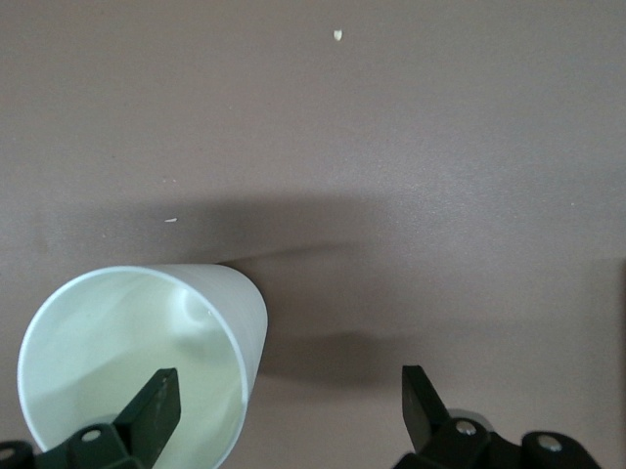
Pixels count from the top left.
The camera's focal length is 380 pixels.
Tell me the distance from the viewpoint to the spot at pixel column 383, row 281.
Looks like 19.1 cm.
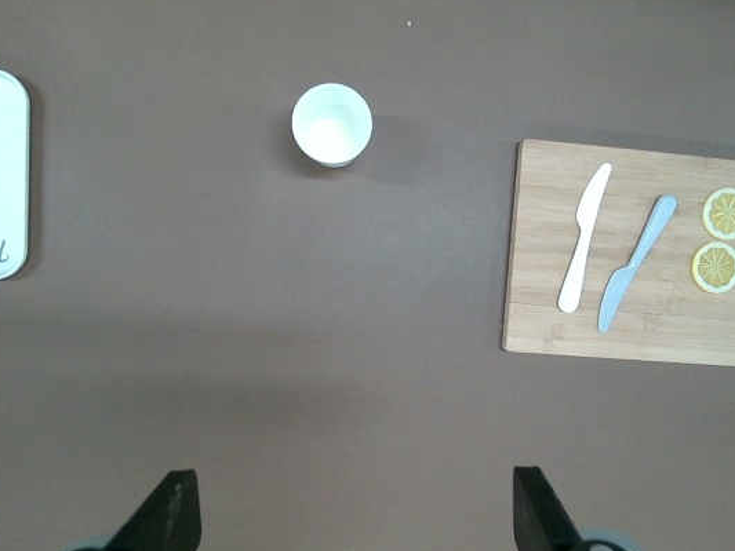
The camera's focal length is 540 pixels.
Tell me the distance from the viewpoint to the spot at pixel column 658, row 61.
Looks like 60.2 cm.
